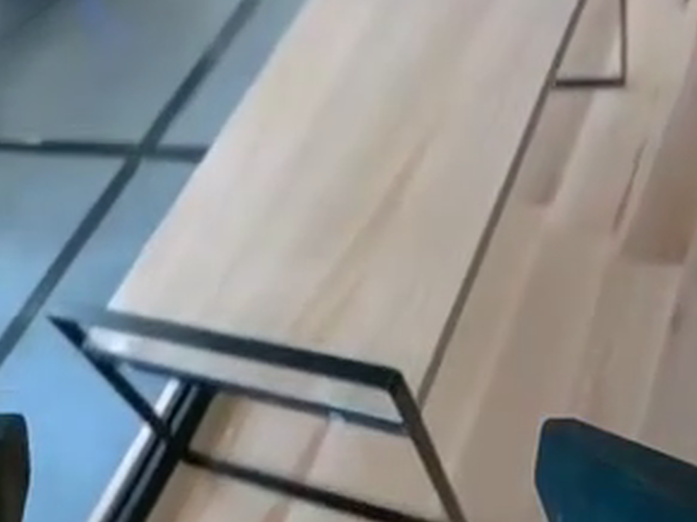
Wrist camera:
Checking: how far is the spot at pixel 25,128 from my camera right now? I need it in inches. 112 in.
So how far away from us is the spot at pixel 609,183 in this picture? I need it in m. 0.61 m.
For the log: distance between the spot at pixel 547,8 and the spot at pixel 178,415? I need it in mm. 362 mm.
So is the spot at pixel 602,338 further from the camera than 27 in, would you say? No.
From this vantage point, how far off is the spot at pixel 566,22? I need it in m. 0.49 m.
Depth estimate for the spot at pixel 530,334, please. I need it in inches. 21 in.
